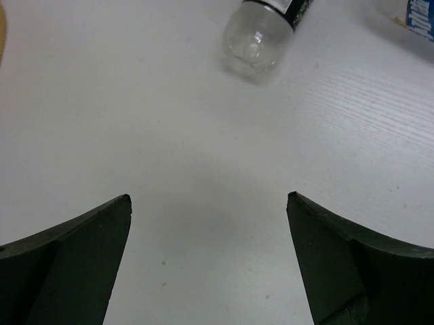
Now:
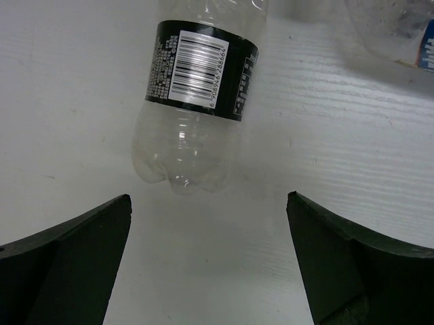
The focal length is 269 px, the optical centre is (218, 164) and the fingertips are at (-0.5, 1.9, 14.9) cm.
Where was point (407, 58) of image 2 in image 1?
[401, 14]
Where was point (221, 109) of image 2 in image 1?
[287, 15]
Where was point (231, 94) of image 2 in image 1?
[295, 9]
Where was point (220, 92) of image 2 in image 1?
[290, 5]
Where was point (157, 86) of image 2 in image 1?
out of view
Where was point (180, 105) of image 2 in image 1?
[267, 5]
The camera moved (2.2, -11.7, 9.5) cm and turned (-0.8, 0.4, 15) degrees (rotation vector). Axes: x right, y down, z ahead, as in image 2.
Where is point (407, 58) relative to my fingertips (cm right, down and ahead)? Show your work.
In image 1: (401, 14)
Lens distortion: small
Corrected for the turn = (401, 14) rotated by (0.8, -0.4, -15) degrees = (354, -33)
Parallax in y = -33 - 58 = -91 px
Pixels from centre = -33 - 164 = -197 px
Depth = (focal length * move down - pixels from centre * move ahead) / parallax = (269 * (-11.7) - (-197) * 9.5) / (-91) = (-3147.3 - (-1871.5)) / (-91) = -1275.8 / (-91) = 14.0 cm
Right of the camera ~ 10.0 cm
Down from the camera ~ -5.6 cm
From the fingertips = (right, down, depth) - fingertips = (10.0, -5.6, 14.0) - (-0.5, 1.9, 14.9) = (10.5, -7.5, -0.9) cm
Between the fingers? no
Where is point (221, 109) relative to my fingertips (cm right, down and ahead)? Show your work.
In image 1: (287, 15)
Lens distortion: small
Corrected for the turn = (287, 15) rotated by (0.8, -0.4, -15) degrees = (244, -2)
Parallax in y = -2 - 109 = -111 px
Pixels from centre = -2 - 164 = -166 px
Depth = (focal length * move down - pixels from centre * move ahead) / parallax = (269 * (-11.7) - (-166) * 9.5) / (-111) = (-3147.3 - (-1577)) / (-111) = -1570.3 / (-111) = 14.1 cm
Right of the camera = (x - centre x) * depth / focal length = (221 - 218) * 14.1 / 269 = 0.2 cm
Down from the camera = (y - centre y) * depth / focal length = (109 - 164) * 14.1 / 269 = -2.9 cm
From the fingertips = (right, down, depth) - fingertips = (0.2, -2.9, 14.1) - (-0.5, 1.9, 14.9) = (0.7, -4.8, -0.8) cm
Between the fingers? no
